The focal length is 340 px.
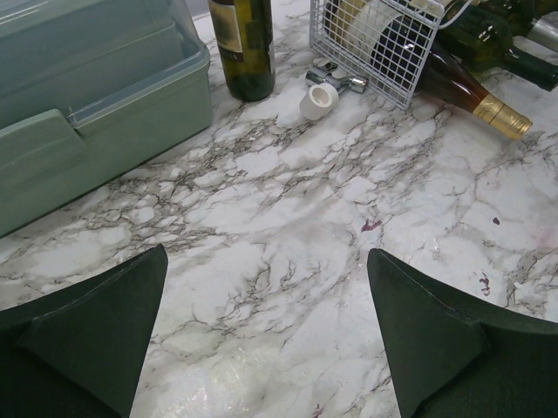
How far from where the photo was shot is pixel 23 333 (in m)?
0.068

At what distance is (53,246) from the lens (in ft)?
1.321

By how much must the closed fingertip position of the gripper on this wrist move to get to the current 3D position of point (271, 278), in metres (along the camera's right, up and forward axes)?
(-0.005, -0.052, 0.225)

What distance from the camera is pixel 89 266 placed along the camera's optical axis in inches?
15.32

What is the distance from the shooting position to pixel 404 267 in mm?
117

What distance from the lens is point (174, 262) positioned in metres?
0.387

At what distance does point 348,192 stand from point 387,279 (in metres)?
0.307

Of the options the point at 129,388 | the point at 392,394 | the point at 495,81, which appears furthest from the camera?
the point at 495,81

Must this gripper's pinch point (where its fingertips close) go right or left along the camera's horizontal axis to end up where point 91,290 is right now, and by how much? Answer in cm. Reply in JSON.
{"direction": "left", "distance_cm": 4.7}

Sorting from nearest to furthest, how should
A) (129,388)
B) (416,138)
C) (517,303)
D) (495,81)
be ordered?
(129,388) → (517,303) → (416,138) → (495,81)

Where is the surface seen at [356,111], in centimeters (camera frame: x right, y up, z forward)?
(10.6, 14.5, 48.8)

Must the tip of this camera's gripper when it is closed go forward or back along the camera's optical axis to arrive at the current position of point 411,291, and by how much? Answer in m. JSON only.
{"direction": "back", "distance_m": 0.049}

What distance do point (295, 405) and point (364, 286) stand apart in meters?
0.135

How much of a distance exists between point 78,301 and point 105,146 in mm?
351

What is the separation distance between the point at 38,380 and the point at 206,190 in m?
0.369

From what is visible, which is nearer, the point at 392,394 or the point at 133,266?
the point at 133,266

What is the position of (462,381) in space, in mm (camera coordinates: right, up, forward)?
(39, -36, 72)

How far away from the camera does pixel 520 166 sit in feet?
1.418

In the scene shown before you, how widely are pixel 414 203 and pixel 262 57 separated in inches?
10.60

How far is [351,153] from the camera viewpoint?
452 millimetres

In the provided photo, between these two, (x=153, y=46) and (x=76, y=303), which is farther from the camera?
(x=153, y=46)

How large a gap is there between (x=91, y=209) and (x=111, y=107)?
14.2 centimetres

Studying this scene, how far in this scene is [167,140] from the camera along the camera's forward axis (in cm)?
44.8

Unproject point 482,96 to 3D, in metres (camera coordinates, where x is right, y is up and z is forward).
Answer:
(0.253, 0.148, 0.426)

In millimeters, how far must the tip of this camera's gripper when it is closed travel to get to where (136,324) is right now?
57

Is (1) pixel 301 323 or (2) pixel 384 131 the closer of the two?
(1) pixel 301 323

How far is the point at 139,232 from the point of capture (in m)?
0.408
